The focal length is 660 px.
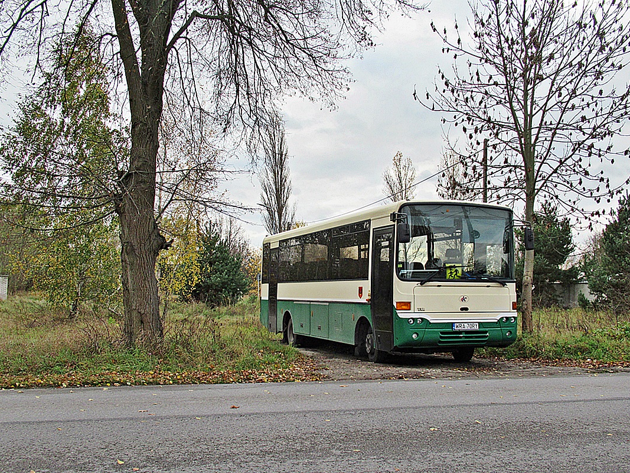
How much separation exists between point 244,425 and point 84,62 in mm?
10544

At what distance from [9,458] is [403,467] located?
339cm

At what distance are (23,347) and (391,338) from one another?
24.7 ft

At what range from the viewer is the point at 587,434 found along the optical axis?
6.72m

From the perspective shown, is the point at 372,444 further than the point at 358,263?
No

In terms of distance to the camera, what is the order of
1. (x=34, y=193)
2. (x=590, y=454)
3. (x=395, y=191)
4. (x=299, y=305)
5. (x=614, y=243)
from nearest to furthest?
(x=590, y=454), (x=34, y=193), (x=299, y=305), (x=614, y=243), (x=395, y=191)

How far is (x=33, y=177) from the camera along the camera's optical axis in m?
14.7

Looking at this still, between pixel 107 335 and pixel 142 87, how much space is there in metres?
5.39

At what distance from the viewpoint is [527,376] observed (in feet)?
39.8

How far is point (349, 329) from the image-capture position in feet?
51.6

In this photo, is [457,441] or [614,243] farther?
[614,243]

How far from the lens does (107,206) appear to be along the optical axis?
1729 cm

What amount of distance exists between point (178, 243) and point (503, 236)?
16.7m

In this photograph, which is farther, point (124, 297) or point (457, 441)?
point (124, 297)

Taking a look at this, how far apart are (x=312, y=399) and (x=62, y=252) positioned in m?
15.9

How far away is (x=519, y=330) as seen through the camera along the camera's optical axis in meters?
17.7

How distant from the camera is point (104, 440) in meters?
6.45

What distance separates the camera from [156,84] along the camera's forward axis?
14.6 meters

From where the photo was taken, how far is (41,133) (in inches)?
733

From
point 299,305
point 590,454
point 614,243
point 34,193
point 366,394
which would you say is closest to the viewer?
point 590,454

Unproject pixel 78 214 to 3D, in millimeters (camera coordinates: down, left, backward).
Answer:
(-624, 6665, -18773)

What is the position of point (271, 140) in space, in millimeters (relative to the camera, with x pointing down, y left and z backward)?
(-2270, 1033, -15691)

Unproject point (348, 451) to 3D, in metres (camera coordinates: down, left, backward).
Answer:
(1.96, -0.30, -6.04)
